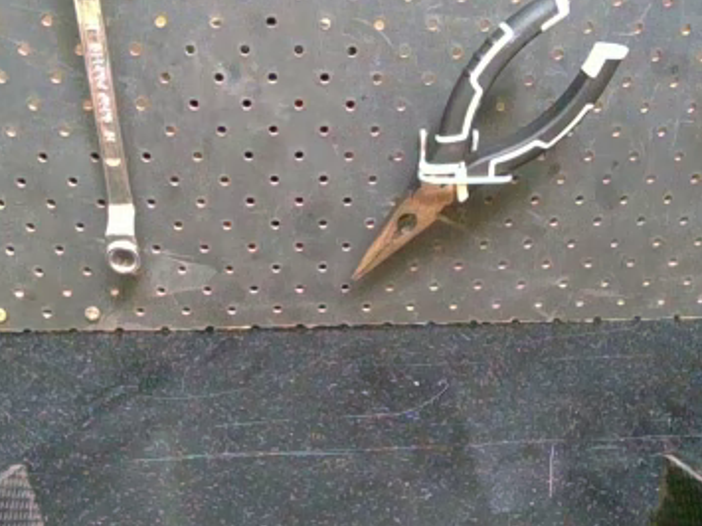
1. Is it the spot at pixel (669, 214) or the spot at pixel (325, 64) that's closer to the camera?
The spot at pixel (325, 64)
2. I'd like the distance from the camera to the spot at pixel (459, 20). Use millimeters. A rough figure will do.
312 millimetres
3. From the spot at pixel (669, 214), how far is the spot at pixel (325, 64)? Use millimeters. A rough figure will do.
214 millimetres
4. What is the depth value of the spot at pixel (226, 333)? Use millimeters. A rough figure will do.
369 millimetres
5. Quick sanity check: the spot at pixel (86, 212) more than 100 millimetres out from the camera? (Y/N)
Y
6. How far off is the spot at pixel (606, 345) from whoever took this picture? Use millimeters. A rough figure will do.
376 millimetres
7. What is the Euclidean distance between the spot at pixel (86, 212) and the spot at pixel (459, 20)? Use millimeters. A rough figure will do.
214 millimetres
